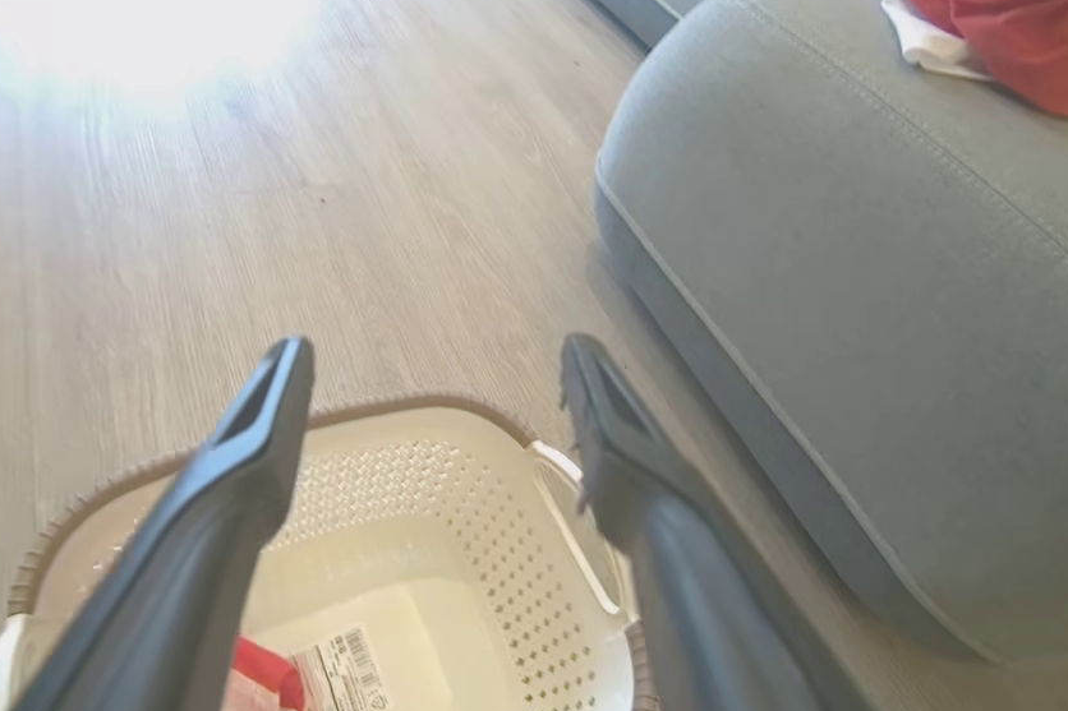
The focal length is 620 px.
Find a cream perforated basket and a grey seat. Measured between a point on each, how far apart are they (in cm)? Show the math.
Cream perforated basket: pixel (436, 550), depth ≈ 47.9 cm
Grey seat: pixel (952, 276), depth ≈ 39.1 cm
Difference in the image plane ≈ 39.7 cm
Depth difference = 47.9 − 39.1 = 8.8 cm
Total distance = √(difference in the image plane² + depth difference²) = √(39.7² + 8.8²) = 40.7 cm
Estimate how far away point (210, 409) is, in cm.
52.7
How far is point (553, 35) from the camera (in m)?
1.17
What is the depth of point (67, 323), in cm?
54.9
